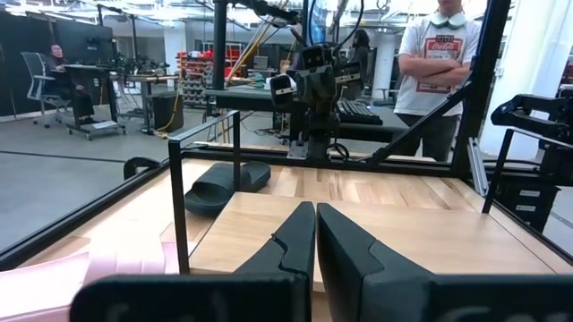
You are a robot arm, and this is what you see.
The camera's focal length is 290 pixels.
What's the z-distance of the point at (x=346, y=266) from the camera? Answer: 2.7 inches.
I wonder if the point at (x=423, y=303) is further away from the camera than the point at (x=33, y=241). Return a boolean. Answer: False
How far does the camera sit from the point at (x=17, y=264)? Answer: 16.8 inches.
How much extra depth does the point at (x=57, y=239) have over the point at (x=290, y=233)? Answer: 16.4 inches.
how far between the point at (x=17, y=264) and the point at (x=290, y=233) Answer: 21.7 inches.
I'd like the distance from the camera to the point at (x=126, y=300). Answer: 1.4 inches.
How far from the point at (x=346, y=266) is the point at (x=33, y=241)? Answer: 23.0 inches.
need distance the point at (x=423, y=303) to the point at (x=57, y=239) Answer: 24.8 inches.
